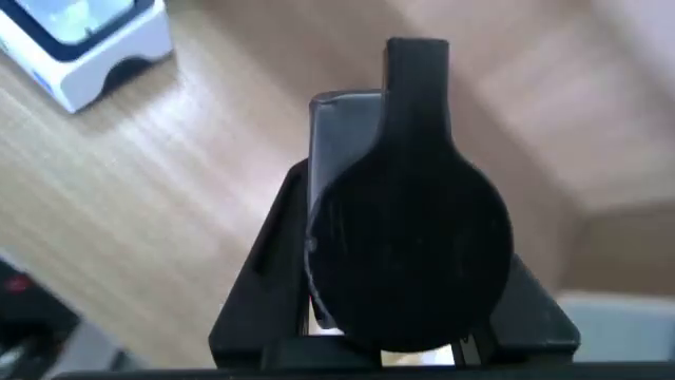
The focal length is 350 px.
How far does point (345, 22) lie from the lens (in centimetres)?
40.6

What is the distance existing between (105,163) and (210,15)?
0.589 feet

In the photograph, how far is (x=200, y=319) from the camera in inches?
11.64

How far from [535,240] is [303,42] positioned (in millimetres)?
378

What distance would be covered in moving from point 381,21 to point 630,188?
1.280 feet

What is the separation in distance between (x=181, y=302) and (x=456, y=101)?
0.384 meters

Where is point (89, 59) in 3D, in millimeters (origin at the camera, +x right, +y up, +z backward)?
(-186, 97, -257)

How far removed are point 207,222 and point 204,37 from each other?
18.5 centimetres

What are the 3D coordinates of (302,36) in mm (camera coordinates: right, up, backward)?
(-39, 169, -383)

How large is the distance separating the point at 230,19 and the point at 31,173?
8.97 inches

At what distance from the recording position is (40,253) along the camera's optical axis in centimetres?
26.6

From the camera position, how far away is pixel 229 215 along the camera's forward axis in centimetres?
32.0

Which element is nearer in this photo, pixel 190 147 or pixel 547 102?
pixel 190 147

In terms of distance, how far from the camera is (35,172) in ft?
0.902

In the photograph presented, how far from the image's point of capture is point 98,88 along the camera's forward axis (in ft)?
0.950

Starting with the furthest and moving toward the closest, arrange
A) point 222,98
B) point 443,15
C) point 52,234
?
1. point 443,15
2. point 222,98
3. point 52,234

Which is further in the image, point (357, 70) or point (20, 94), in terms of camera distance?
point (357, 70)

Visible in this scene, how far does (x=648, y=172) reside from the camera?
1.387 feet

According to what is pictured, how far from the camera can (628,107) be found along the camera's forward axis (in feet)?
1.261

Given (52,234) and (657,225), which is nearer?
(52,234)

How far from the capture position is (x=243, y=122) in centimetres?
34.1

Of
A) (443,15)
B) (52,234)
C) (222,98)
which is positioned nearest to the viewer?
(52,234)

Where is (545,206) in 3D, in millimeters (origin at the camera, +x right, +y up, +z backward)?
(280, -24, -463)
